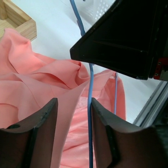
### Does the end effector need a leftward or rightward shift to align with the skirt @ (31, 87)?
left

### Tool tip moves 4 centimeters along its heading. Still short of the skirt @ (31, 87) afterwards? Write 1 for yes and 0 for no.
1

